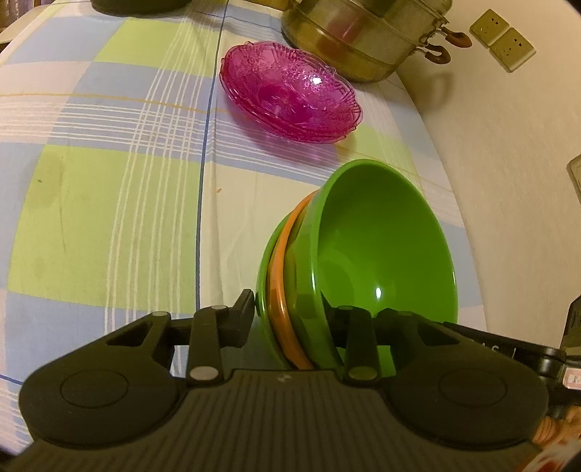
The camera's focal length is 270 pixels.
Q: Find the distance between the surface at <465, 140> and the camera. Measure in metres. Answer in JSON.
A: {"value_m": 0.449}
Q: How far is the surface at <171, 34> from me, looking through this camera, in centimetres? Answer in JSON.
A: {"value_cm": 32.0}
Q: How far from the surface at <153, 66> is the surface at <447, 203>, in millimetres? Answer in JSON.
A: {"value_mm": 529}
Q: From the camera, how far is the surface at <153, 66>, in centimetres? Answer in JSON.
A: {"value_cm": 28.1}
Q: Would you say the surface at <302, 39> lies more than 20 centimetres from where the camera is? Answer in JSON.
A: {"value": true}
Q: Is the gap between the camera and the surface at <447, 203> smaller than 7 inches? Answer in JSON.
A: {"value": false}
